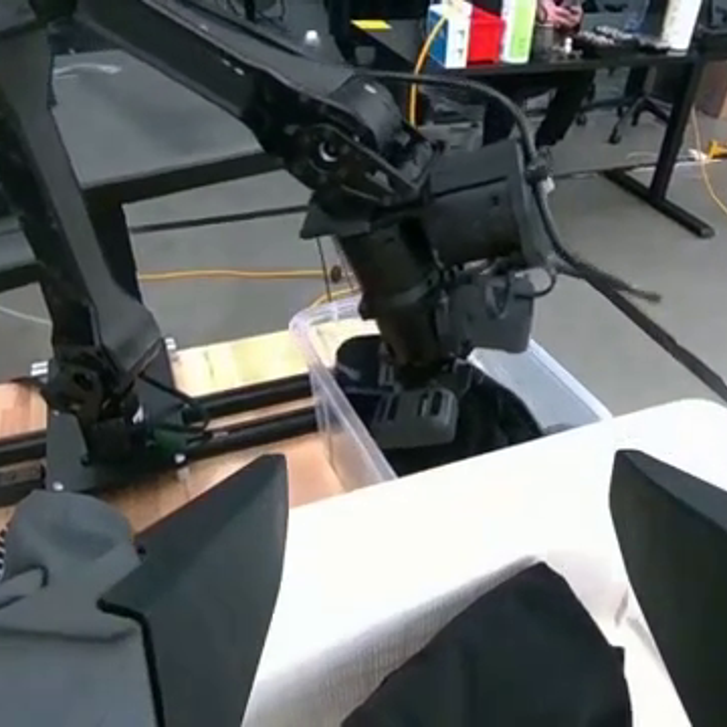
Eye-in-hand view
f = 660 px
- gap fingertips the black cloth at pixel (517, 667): 31 centimetres
